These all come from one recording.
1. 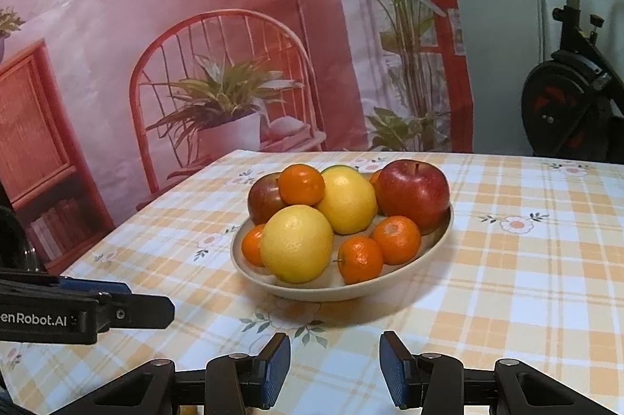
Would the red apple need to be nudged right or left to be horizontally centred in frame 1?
left
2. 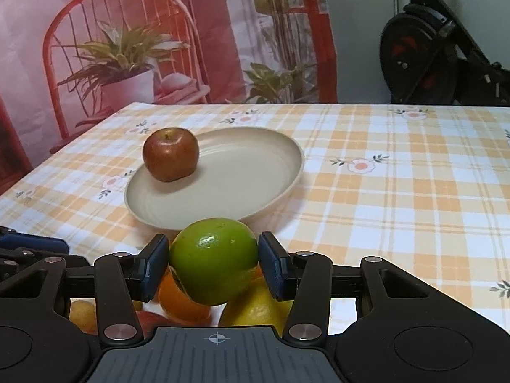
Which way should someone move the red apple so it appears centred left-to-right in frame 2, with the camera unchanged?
right
